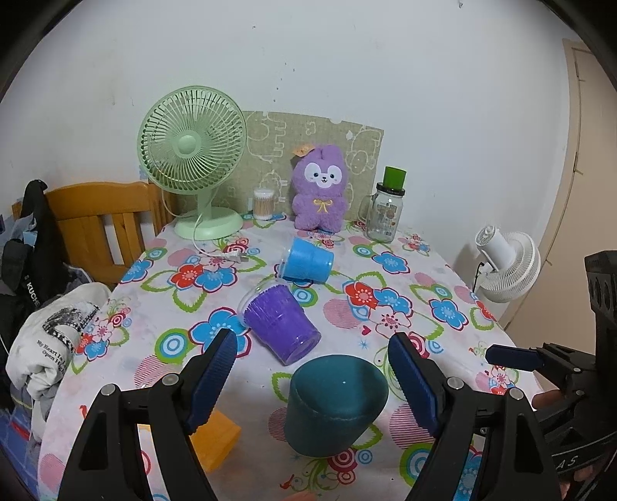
the blue cup near (305, 261) width (real) (mm) = 78
more distant of the purple cup near (268, 308) / the blue cup near (305, 261) = blue cup
the white fan near (513, 254) range from camera (mm) = 603
range the purple cup near (268, 308) to the white fan near (513, 254) (mm) = 835
